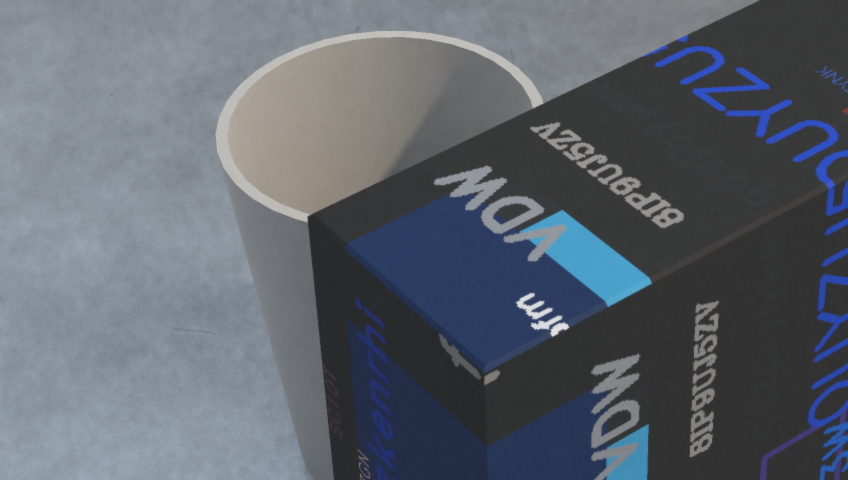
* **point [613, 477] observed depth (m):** 0.41
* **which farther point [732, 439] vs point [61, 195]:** point [61, 195]
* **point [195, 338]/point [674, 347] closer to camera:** point [674, 347]
